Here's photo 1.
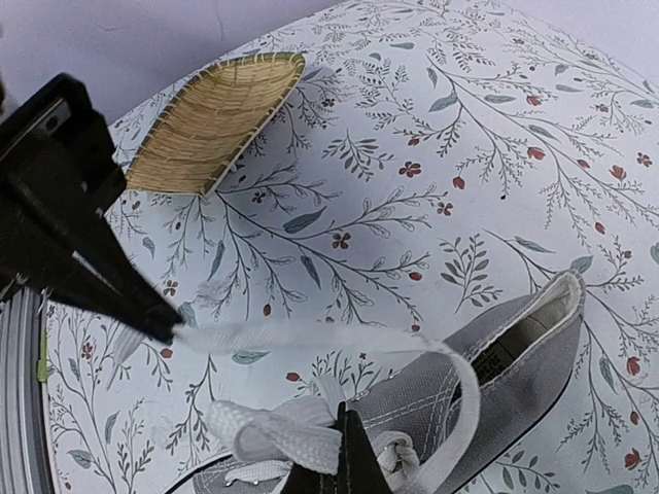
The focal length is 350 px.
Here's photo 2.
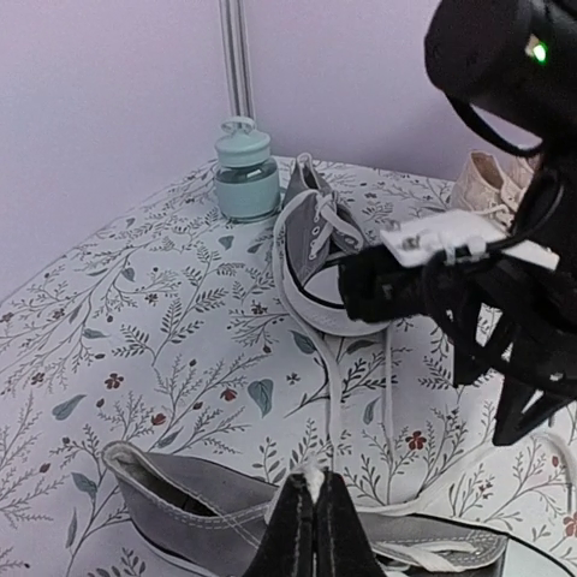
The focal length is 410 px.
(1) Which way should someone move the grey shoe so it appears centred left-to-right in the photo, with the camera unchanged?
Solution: Right.
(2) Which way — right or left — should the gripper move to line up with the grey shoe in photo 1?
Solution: Right.
